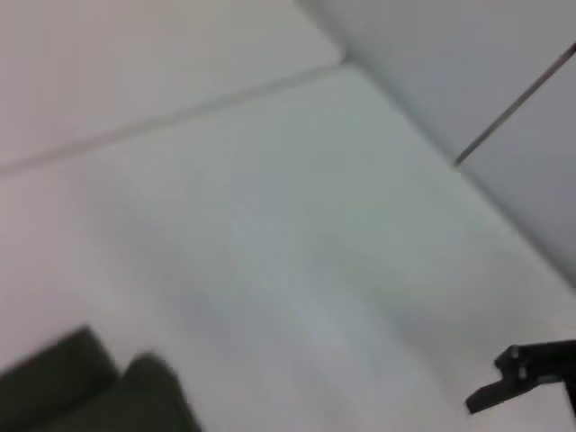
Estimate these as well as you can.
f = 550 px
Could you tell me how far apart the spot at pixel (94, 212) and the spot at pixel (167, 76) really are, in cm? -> Roughly 17.7 cm
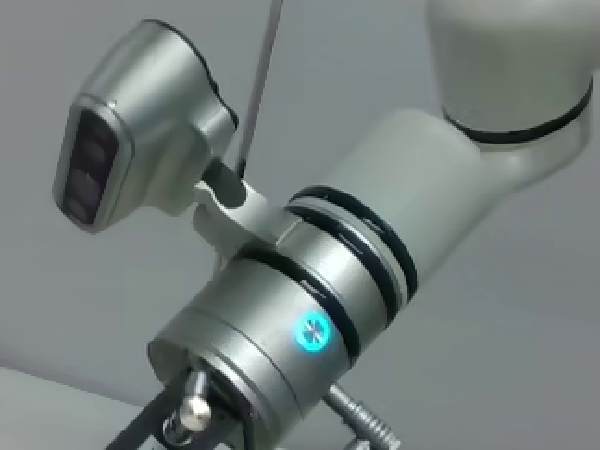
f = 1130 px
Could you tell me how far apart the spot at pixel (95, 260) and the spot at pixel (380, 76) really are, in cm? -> Roughly 24.7 cm
